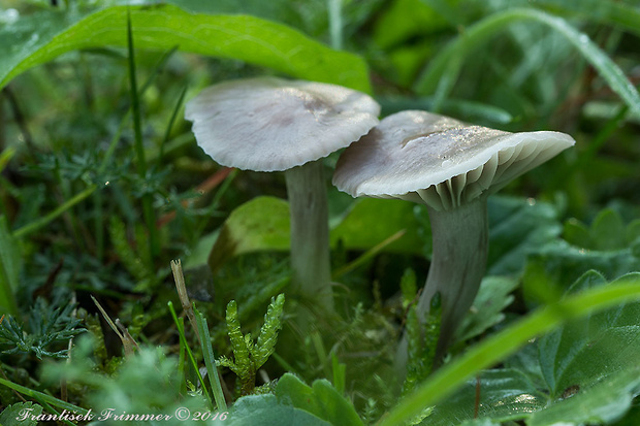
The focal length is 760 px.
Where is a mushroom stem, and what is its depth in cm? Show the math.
Location: (456, 264)
Edges: (436, 365), (469, 202)
Size in pixels = √((469 - 436)² + (365 - 202)²) = 166 px
Physical size ≈ 2.9 cm
Distance = focal length · physical size / size in pixels = 760 · 2.9 / 166 = 13.3 cm
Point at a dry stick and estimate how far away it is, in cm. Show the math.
Location: (184, 295)
Edges: (173, 260), (200, 342)
Size in pixels = √((200 - 173)² + (342 - 260)²) = 86 px
Physical size ≈ 1.3 cm
Distance = focal length · physical size / size in pixels = 760 · 1.3 / 86 = 11.5 cm
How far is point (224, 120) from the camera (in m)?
0.131
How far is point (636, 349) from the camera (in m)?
0.112
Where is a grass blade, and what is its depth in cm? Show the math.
Location: (139, 143)
Edges: (127, 13), (154, 257)
Size in pixels = √((154 - 127)² + (257 - 13)²) = 245 px
Physical size ≈ 4.6 cm
Distance = focal length · physical size / size in pixels = 760 · 4.6 / 245 = 14.3 cm
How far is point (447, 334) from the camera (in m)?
0.138
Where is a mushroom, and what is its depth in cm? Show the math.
Location: (445, 191)
Edges: (428, 112), (439, 362)
Size in pixels = √((439 - 428)² + (362 - 112)²) = 250 px
Physical size ≈ 4.1 cm
Distance = focal length · physical size / size in pixels = 760 · 4.1 / 250 = 12.5 cm
